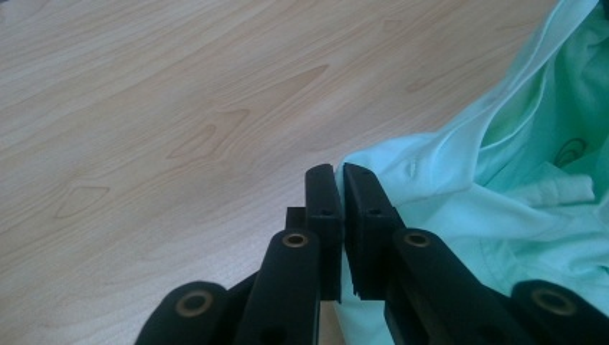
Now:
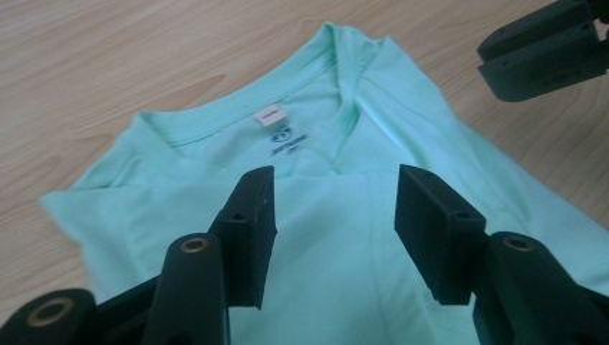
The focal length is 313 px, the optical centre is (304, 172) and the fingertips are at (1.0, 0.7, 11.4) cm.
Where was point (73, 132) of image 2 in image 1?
[220, 107]
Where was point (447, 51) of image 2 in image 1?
[501, 51]
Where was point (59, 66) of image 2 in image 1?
[199, 54]
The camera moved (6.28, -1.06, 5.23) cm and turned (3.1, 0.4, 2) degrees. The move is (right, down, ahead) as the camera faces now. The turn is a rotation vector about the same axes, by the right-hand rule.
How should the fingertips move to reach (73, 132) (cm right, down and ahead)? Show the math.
Same point in image 1: (220, 107)
Lens distortion: small
Corrected for the turn = (220, 107) rotated by (-3.1, -0.4, -2) degrees = (217, 127)
Shift in x = 217 - 73 = 144 px
Pixels from centre = 217 - 304 = -87 px
Depth = (focal length × move right - pixels from centre × move ahead) / shift = (313 × 6.28 - (-87) × 5.23) / 144 = (1965.64 - (-455.01)) / 144 = 2420.65 / 144 = 16.8 cm
Right of the camera = (x - centre x) × depth / focal length = (73 - 304) × 16.8 / 313 = -12.4 cm
Down from the camera = (y - centre y) × depth / focal length = (132 - 172) × 16.8 / 313 = -2.1 cm
From the fingertips = (right, down, depth) - fingertips = (-12.4, -2.1, 16.8) - (1.0, 0.7, 11.4) = (-13.4, -2.8, 5.4) cm
Between the fingers? no
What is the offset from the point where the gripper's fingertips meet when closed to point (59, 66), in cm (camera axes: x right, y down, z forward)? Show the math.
Same point in image 1: (199, 54)
Lens distortion: small
Corrected for the turn = (199, 54) rotated by (-3.1, -0.4, -2) degrees = (195, 76)
Shift in x = 195 - 59 = 136 px
Pixels from centre = 195 - 304 = -109 px
Depth = (focal length × move right - pixels from centre × move ahead) / shift = (313 × 6.28 - (-109) × 5.23) / 136 = (1965.64 - (-570.07)) / 136 = 2535.71 / 136 = 18.6 cm
Right of the camera ≈ -14.7 cm
Down from the camera ≈ -6.4 cm
From the fingertips = (right, down, depth) - fingertips = (-14.7, -6.4, 18.6) - (1.0, 0.7, 11.4) = (-15.7, -7.1, 7.2) cm
Between the fingers? no
